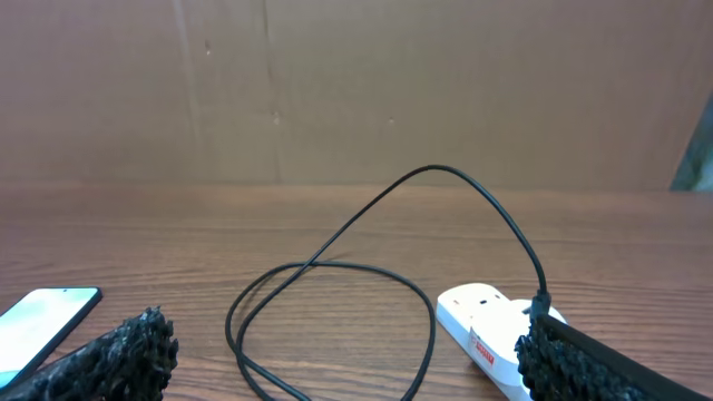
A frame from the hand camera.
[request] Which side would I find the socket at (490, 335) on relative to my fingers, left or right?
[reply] Right, as far as I can tell.
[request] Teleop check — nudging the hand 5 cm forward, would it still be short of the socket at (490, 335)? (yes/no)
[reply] Yes
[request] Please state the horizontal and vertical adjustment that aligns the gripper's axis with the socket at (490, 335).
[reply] Go 9.9 cm to the right and 12.8 cm down.
